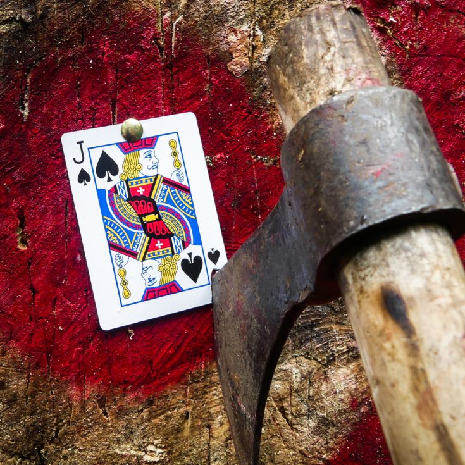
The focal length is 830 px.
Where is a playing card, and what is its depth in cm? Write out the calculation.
Pixel: (145, 217)
Edge pixels: (141, 121), (156, 316)
Size in pixels = sqrt((156 - 141)**2 + (316 - 121)**2) = 196 px
True size ~ 8.8 cm
Depth = focal length * true size / size in pixels = 830 * 8.8 / 196 = 37.3 cm
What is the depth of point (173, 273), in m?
0.372
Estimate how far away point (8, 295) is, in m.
0.363
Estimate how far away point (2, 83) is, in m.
0.374
